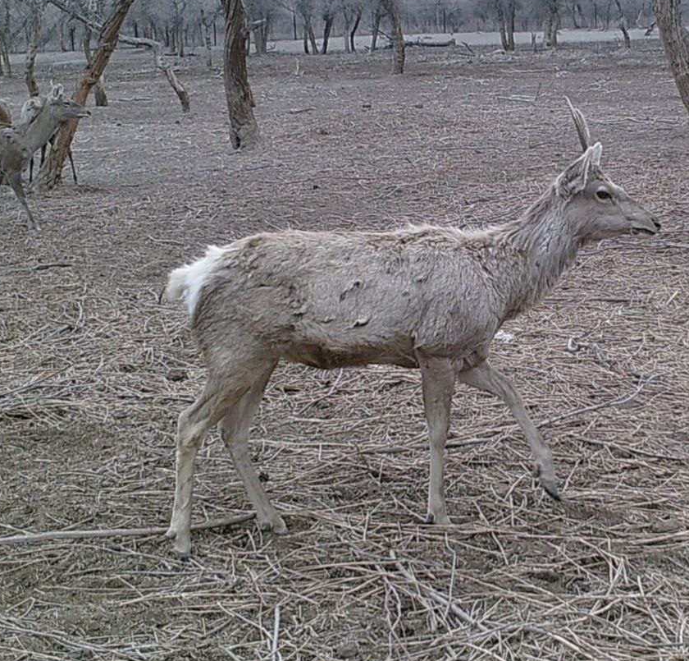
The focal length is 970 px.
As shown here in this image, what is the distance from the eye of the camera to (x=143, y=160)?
1698 centimetres

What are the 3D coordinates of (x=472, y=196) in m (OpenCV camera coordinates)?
(1.56, -1.64, 11.84)

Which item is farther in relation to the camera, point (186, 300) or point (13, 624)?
point (186, 300)

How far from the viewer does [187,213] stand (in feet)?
38.9

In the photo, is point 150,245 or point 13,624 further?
point 150,245

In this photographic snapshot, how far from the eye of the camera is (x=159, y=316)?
7775 mm

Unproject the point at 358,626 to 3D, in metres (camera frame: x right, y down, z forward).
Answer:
(0.06, 1.16, 3.88)

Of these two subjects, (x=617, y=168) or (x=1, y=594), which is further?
(x=617, y=168)

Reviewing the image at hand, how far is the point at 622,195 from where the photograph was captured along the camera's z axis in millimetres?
5170

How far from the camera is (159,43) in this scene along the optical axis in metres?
15.6

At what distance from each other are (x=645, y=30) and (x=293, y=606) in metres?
64.8

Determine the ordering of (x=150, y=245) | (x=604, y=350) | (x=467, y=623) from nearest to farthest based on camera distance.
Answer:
(x=467, y=623), (x=604, y=350), (x=150, y=245)

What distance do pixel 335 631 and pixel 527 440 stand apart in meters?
1.56

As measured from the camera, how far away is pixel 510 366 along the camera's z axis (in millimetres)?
6532

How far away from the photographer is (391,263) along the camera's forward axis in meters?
4.60

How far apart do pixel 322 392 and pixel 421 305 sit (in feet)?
6.41

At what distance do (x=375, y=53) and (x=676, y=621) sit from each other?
5402 centimetres

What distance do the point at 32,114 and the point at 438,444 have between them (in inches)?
415

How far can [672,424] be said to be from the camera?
5.55m

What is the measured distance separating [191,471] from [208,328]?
660 mm

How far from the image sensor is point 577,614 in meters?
3.88

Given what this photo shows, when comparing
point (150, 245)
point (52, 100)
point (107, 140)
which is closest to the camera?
point (150, 245)

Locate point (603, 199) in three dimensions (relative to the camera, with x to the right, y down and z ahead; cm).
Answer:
(137, -69, 515)
